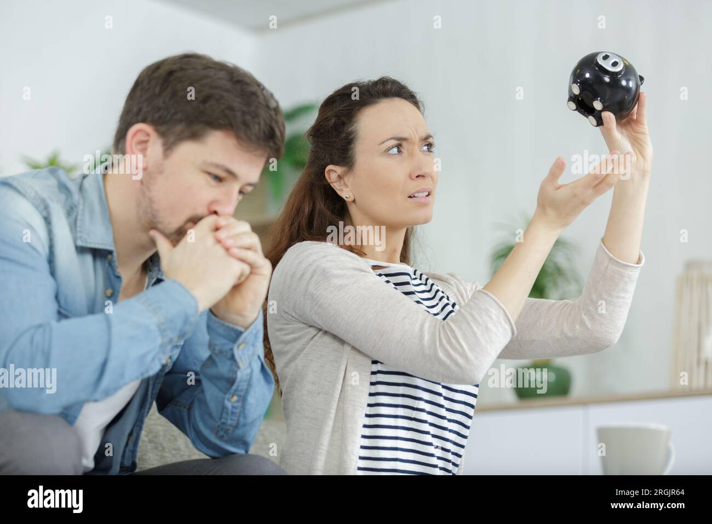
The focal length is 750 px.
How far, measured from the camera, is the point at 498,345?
119 cm

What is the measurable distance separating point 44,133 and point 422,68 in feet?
6.61

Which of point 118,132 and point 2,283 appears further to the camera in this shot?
point 118,132

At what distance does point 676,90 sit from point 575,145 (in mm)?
504

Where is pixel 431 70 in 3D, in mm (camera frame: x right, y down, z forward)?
(413, -1048, 4141)

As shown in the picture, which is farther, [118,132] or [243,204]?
[243,204]

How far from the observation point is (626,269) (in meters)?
1.43

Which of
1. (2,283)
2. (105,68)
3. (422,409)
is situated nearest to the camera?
(2,283)

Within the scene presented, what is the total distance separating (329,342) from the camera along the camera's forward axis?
51.3 inches

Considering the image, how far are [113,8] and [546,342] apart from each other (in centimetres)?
353

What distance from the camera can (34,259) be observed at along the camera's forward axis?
36.1 inches

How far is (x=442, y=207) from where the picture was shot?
404 cm

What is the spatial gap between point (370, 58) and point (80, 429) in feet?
12.1

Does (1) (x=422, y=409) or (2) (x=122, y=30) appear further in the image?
(2) (x=122, y=30)

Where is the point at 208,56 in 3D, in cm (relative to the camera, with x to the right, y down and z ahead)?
(-20, -28, 103)

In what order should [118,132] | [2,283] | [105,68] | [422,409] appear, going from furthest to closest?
1. [105,68]
2. [422,409]
3. [118,132]
4. [2,283]

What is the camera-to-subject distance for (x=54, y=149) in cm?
380

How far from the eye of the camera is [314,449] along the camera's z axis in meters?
1.23

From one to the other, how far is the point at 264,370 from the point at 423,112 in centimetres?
76

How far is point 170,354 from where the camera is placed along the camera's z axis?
43.3 inches

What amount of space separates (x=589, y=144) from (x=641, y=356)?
103 cm

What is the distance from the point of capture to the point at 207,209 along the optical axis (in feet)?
3.26

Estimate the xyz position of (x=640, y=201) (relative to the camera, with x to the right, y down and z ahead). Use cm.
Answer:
(53, -11, 142)
